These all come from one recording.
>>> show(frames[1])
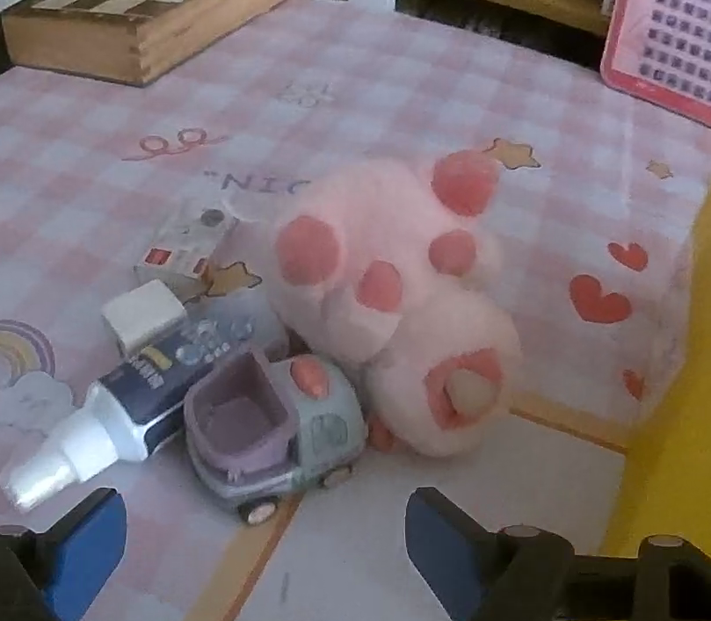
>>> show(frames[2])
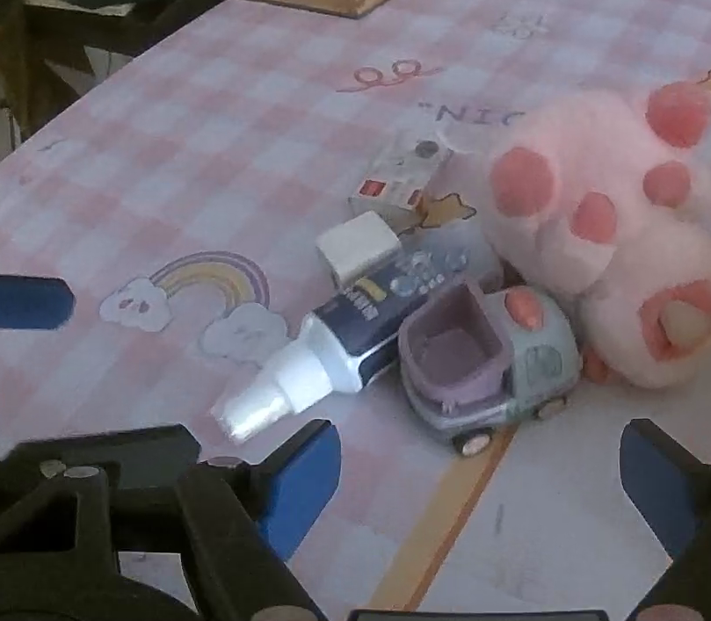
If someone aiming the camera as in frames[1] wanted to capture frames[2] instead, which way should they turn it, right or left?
left
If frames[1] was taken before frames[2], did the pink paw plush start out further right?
no
